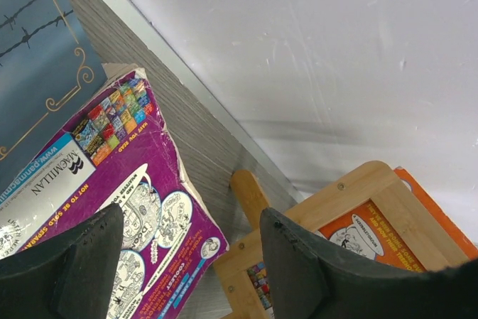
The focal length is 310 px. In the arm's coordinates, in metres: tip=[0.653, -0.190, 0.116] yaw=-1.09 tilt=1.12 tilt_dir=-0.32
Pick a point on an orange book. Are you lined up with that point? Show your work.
Orange book: pixel (361, 231)
Spot straight below the gripper: (111, 192)
Error right in the image ≈ 0.204 m
Error up in the image ≈ -0.067 m
Image right, in the arm's axes = (cos(yaw), sin(yaw)) = (cos(-1.09), sin(-1.09)) = (0.462, -0.887)
Image up, in the arm's axes = (-sin(yaw), cos(yaw)) = (0.887, 0.462)
Move = error right × image right + error up × image up = 0.204 × (0.462, -0.887) + (-0.067) × (0.887, 0.462) = (0.035, -0.212) m
Goal = tip + move = (0.653, -0.190) + (0.035, -0.212) = (0.688, -0.402) m
Distance to move = √(0.035² + (-0.212)²) = 0.215 m
Lined up (within 0.02 m)? 0.215 ≥ 0.02, so no
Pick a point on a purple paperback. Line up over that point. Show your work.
Purple paperback: pixel (173, 241)
Spot straight below the gripper: (111, 192)
Error right in the image ≈ 0.060 m
Error up in the image ≈ -0.053 m
Image right, in the arm's axes = (cos(yaw), sin(yaw)) = (cos(-1.09), sin(-1.09)) = (0.462, -0.887)
Image up, in the arm's axes = (-sin(yaw), cos(yaw)) = (0.887, 0.462)
Move = error right × image right + error up × image up = 0.060 × (0.462, -0.887) + (-0.053) × (0.887, 0.462) = (-0.019, -0.078) m
Goal = tip + move = (0.653, -0.190) + (-0.019, -0.078) = (0.634, -0.268) m
Distance to move = √((-0.019)² + (-0.078)²) = 0.080 m
Lined up already (within 0.02 m)? 0.080 ≥ 0.02, so no
